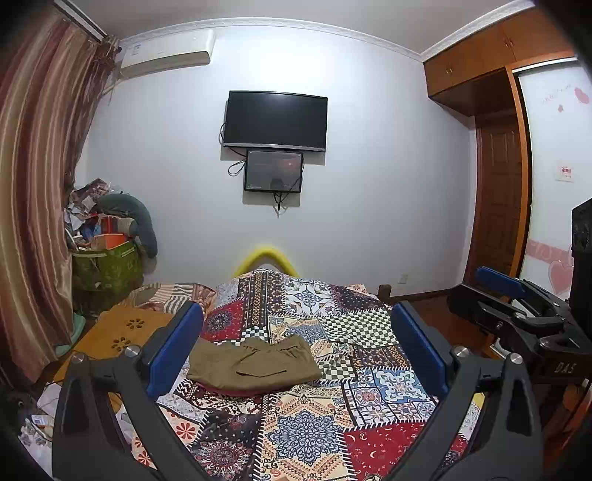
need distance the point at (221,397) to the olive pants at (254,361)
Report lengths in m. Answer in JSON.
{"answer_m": 0.13}

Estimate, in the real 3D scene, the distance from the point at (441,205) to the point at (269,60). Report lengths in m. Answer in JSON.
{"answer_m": 2.01}

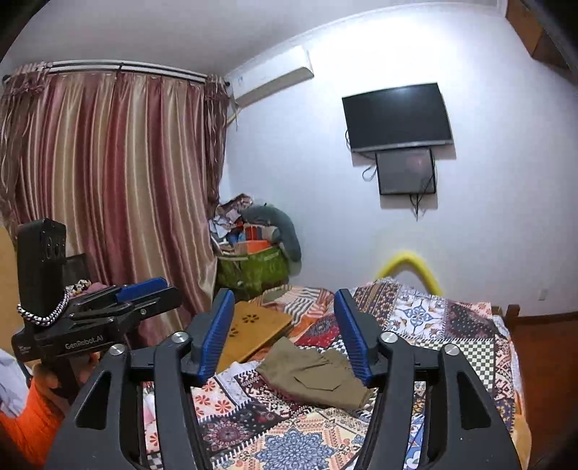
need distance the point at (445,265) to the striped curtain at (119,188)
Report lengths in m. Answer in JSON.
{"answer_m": 2.39}

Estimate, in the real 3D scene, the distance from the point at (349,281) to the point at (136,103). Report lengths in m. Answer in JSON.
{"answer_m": 2.31}

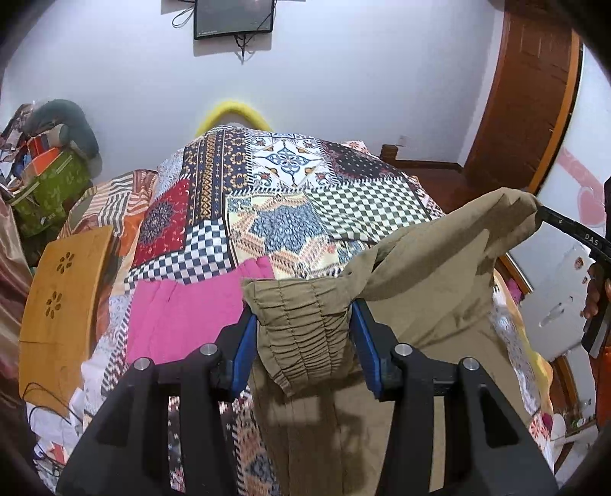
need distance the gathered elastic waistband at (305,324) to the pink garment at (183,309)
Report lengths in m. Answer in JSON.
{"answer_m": 0.29}

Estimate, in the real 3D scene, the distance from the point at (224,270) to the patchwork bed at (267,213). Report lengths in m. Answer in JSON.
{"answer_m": 0.13}

